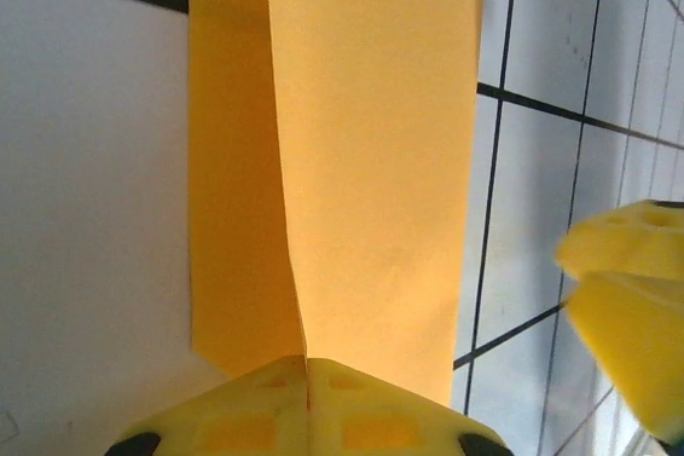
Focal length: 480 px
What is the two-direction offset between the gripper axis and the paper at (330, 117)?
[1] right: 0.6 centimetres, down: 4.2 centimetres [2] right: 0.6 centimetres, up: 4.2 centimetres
[2]
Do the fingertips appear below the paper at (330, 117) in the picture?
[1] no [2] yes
[2]
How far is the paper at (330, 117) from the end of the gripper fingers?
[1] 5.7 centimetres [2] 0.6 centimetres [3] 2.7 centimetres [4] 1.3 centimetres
[1]
